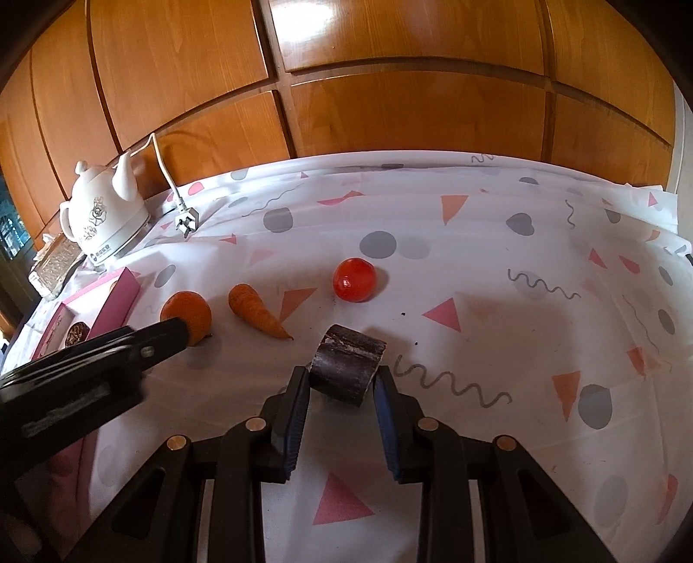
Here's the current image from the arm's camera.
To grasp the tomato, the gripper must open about 1.1 in.
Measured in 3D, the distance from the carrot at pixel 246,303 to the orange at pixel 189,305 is 1.6 in.
